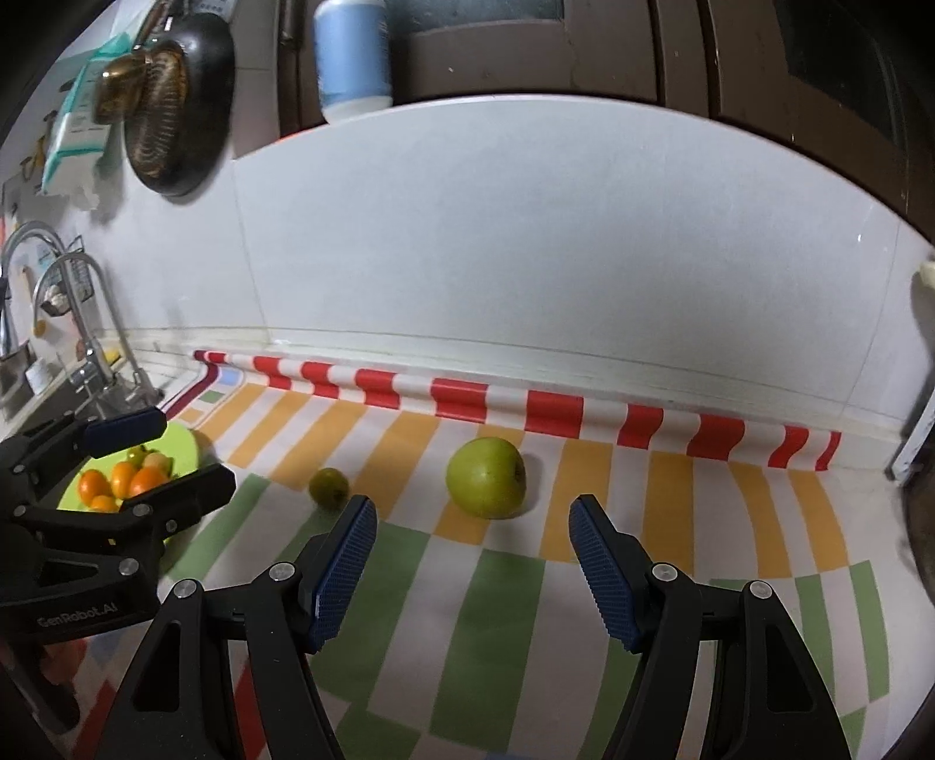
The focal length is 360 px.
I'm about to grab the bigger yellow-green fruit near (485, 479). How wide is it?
about 4.8cm
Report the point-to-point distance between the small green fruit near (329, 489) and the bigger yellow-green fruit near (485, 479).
about 10.3cm
